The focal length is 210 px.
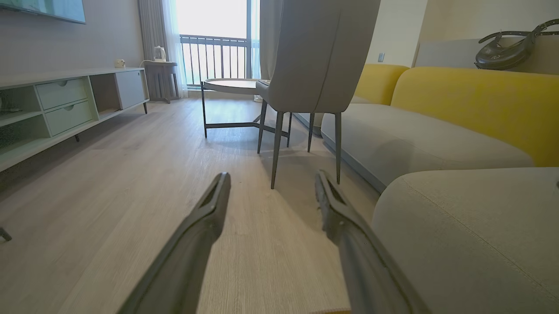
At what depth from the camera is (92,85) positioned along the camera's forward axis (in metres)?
1.711

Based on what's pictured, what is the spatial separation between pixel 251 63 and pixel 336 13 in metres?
3.133

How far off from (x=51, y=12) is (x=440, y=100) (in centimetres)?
281.1

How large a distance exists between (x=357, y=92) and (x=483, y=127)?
1257 millimetres

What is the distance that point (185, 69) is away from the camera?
337.4 centimetres

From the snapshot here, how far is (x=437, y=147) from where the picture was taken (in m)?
0.830

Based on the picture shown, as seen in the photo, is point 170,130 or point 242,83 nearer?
point 242,83

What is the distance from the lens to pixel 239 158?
57.90 inches

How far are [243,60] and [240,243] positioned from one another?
3496 mm

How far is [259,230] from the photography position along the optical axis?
33.49 inches

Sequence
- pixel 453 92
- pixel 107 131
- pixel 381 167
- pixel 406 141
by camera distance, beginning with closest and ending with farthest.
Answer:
pixel 406 141 → pixel 381 167 → pixel 453 92 → pixel 107 131

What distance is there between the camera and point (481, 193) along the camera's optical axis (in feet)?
1.659

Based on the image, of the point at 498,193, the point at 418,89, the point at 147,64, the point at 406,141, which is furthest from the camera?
the point at 147,64

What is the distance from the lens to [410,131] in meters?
0.999

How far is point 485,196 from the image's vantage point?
0.499m

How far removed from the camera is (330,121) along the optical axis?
161.9 cm

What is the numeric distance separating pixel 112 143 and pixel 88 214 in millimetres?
888

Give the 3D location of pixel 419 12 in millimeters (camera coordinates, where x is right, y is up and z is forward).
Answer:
(1407, 1367, 2063)

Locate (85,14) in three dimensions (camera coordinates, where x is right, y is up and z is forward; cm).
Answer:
(-177.5, 125.2, 186.8)

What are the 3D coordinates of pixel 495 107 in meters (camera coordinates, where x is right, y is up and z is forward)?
(1.180, 0.227, 1.101)

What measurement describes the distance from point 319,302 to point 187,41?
12.226ft

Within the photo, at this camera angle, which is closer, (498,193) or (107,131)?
(498,193)

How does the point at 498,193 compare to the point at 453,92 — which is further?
the point at 453,92
